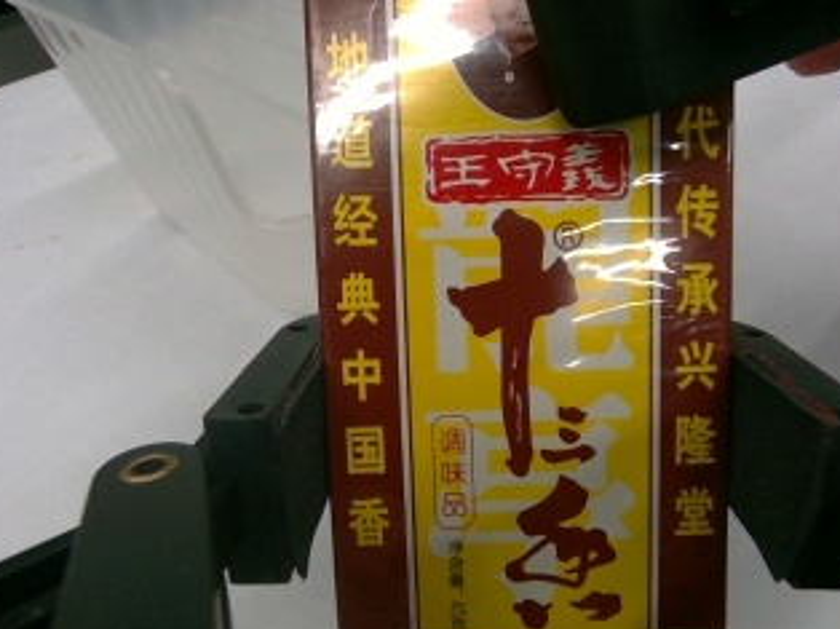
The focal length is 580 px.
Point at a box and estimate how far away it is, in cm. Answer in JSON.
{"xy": [522, 234], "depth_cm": 7.4}
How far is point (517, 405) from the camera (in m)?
0.076
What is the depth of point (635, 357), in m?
0.075
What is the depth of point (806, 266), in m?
0.217
